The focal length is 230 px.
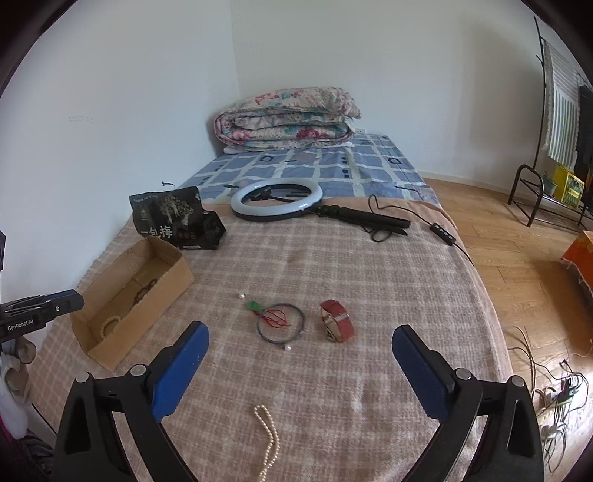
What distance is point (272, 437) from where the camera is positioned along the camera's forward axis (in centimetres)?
20.1

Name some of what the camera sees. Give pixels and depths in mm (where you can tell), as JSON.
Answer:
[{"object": "pearl strand", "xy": [273, 443]}, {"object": "wire bangle", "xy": [282, 323]}, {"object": "blanket", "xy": [334, 259], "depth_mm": 422}, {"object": "red watch", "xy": [337, 323], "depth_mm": 265}]

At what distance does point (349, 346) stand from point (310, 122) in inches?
41.67

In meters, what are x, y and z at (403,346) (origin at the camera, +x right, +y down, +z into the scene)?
(0.048, 0.040, 0.091)

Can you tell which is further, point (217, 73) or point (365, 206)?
point (217, 73)

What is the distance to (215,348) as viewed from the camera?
29.7 centimetres

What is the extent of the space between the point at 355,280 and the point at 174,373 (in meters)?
0.340

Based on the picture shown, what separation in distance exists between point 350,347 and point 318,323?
0.200 feet

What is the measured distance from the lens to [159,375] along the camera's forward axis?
0.203ft

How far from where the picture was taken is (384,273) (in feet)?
1.255

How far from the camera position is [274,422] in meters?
0.218

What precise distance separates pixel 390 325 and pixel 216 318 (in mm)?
267

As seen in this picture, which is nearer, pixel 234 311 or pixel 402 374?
pixel 402 374

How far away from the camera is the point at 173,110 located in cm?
73.5

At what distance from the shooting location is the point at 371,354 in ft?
0.901

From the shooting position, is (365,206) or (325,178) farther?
(325,178)

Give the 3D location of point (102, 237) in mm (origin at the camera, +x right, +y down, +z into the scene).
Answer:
(-617, -64, 519)

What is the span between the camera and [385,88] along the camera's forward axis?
3.672 feet
